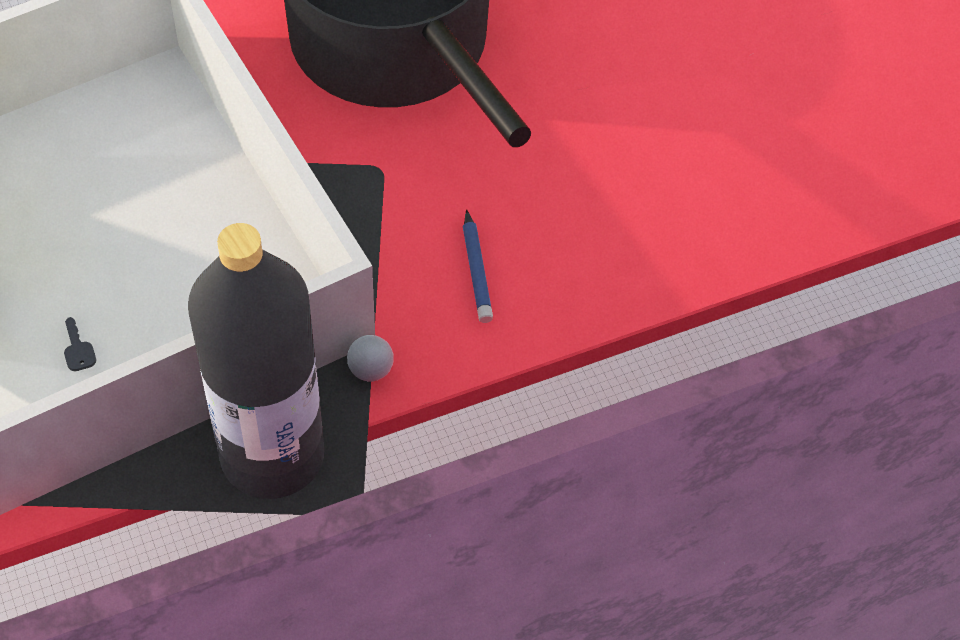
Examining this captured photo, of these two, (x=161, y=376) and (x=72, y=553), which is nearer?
(x=161, y=376)

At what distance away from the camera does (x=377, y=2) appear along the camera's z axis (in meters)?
1.740

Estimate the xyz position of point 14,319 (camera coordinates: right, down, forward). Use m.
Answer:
(-0.407, 0.000, 1.534)

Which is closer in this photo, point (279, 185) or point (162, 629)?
point (162, 629)

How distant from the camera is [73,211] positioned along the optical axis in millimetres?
1597

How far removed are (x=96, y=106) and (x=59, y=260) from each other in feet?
0.580

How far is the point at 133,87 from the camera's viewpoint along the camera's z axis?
167.5 centimetres

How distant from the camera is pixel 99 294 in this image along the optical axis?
1550 mm

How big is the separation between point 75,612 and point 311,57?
76.2cm

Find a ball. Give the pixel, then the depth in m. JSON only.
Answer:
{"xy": [370, 358], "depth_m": 1.483}

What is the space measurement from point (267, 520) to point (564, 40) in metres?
0.955

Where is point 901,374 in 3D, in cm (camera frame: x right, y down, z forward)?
(28.9, 3.7, 120.3)

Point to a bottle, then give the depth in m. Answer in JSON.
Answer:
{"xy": [258, 366], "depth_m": 1.271}

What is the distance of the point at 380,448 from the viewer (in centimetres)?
247.4

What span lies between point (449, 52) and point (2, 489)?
536 millimetres

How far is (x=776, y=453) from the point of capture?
1.230 metres

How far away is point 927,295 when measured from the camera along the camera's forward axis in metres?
1.158

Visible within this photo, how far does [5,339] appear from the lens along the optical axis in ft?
4.996

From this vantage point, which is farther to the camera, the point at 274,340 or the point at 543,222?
the point at 543,222
